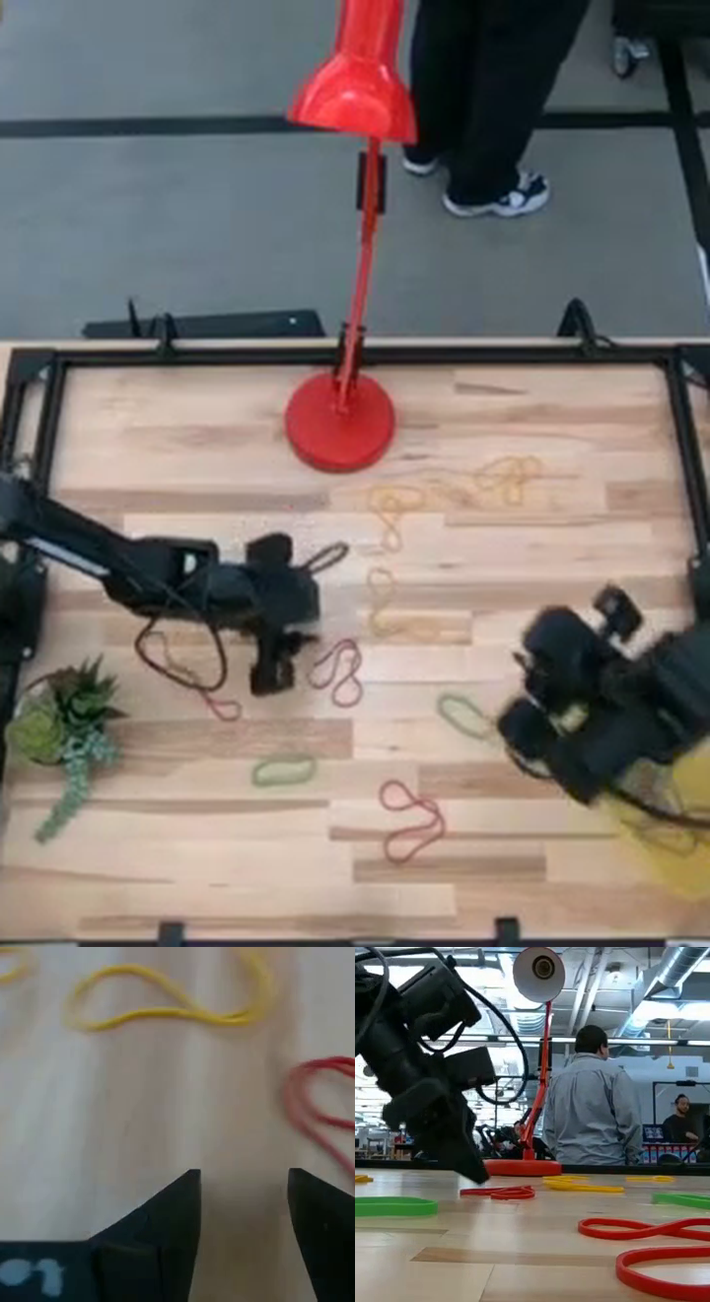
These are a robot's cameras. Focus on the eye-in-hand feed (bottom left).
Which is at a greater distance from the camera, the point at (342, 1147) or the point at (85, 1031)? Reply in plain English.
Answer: The point at (85, 1031) is the farther one.
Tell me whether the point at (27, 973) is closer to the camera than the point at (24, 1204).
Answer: no
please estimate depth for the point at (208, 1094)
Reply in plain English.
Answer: 12.6 centimeters, roughly.
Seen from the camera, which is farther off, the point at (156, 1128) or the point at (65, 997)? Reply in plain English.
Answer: The more distant is the point at (65, 997).
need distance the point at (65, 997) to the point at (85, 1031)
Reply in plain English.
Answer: Around 2.1 centimeters.
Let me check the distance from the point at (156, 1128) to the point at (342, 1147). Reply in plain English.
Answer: Roughly 7.1 centimeters in a straight line.
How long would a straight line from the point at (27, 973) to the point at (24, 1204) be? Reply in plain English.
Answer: Straight line: 10.6 centimeters.
